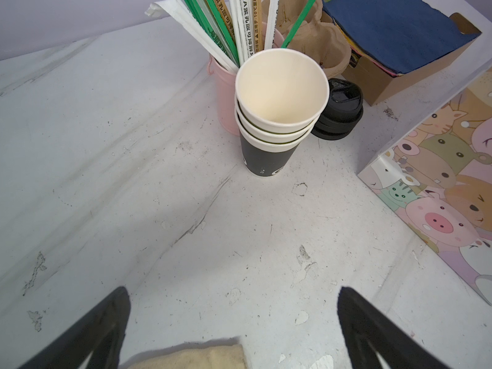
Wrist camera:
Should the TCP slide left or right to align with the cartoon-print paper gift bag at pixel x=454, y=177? right
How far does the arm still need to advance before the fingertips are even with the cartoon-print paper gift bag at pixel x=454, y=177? around 12.3cm
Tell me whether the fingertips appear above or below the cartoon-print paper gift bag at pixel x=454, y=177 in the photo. below
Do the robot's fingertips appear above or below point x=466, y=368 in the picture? above
